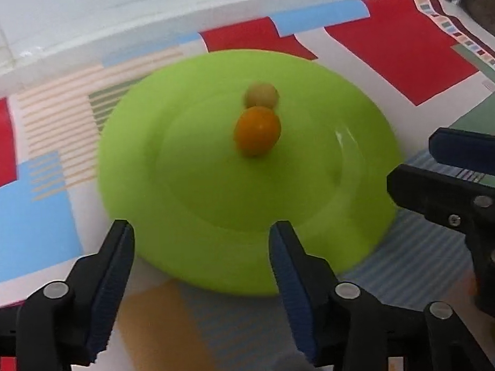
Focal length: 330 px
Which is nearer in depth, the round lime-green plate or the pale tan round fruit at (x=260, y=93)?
round lime-green plate
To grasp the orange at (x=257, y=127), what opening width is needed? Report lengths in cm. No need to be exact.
3
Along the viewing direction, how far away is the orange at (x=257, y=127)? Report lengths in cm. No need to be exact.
22
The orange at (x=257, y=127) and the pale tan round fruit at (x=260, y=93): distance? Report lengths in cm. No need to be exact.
5
